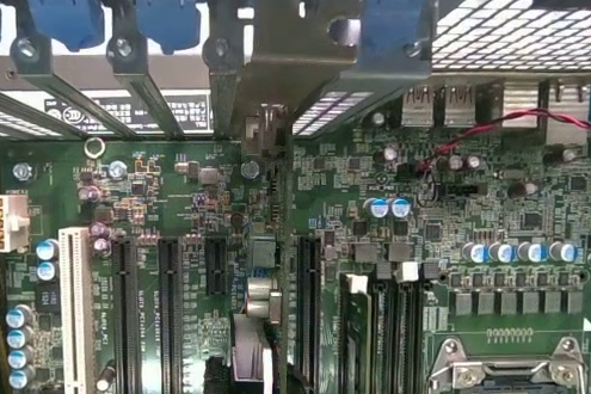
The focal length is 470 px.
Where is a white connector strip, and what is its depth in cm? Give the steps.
Position in the image: (77, 297)
Edge pixels: (62, 327), (93, 326)
Apparent span = sqrt((93 - 62)^2 + (327 - 326)^2) = 31 px
Physical span: about 1.3 cm
Distance = focal length * physical span / apparent span = 470 * 1.3 / 31 = 19.7 cm
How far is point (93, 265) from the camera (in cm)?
21.0
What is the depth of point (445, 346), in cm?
21.7
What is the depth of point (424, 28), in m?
0.096
